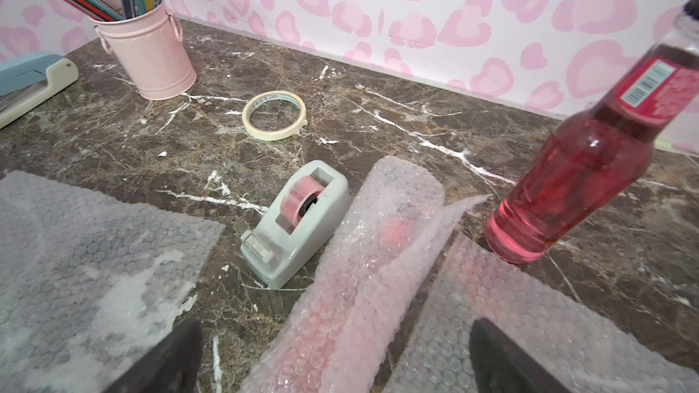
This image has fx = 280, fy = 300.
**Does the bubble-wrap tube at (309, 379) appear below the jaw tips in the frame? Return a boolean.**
True.

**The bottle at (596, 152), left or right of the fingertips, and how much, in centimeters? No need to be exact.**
Estimate: 16 centimeters to the right.

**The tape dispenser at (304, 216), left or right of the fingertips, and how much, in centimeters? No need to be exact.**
Estimate: 3 centimeters to the left.

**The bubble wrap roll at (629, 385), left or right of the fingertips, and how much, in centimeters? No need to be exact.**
Estimate: 23 centimeters to the right.

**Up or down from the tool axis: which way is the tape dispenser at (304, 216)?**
In gripper coordinates, the vertical direction toward the tape dispenser at (304, 216) is down.

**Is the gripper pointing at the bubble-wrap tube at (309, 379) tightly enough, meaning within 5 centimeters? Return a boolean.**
False

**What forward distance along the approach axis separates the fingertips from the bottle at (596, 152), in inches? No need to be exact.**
4 inches ahead.

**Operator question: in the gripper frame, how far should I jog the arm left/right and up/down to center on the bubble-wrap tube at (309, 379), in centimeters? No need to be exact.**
The gripper should go 2 centimeters to the left and 9 centimeters down.

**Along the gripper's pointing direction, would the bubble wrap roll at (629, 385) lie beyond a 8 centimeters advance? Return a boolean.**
False

